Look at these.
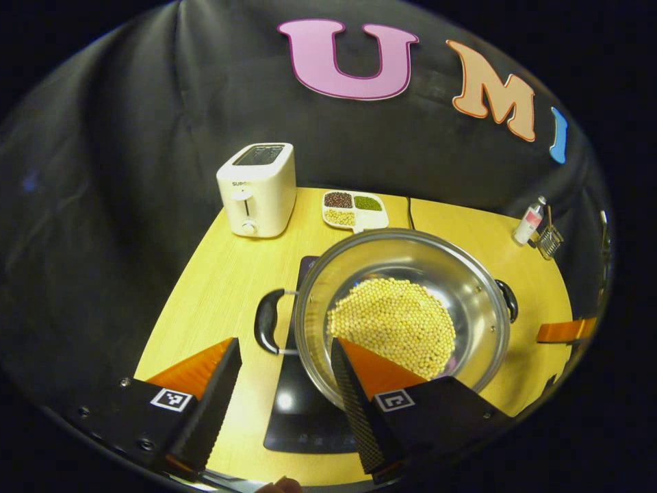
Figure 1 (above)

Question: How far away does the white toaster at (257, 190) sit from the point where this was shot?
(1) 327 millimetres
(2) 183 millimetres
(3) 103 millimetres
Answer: 1

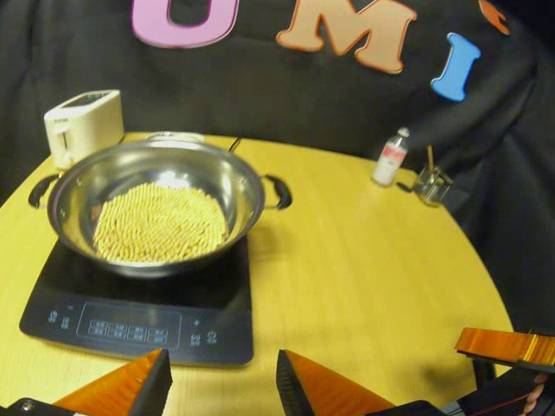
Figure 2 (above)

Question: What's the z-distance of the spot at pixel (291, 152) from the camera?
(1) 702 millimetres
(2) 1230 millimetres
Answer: 1

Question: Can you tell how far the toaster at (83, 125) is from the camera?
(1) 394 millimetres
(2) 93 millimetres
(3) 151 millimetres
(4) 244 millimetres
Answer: 1

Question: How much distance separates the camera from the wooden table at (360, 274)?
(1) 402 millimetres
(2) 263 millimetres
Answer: 1

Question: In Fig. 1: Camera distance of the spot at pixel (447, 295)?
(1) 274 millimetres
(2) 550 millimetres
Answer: 1

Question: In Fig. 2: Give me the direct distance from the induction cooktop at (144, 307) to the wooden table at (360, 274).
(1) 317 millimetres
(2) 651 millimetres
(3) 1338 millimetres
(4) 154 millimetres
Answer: 1

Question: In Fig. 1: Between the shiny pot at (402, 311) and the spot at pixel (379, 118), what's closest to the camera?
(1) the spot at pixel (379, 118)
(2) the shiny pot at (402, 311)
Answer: 2

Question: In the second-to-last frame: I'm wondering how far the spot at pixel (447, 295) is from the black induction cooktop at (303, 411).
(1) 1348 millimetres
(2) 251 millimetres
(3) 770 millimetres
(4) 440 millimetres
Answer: 2

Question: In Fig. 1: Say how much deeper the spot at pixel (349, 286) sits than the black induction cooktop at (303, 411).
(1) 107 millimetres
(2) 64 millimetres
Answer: 1

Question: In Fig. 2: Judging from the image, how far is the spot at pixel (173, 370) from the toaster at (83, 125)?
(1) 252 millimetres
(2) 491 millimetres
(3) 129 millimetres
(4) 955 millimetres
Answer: 2

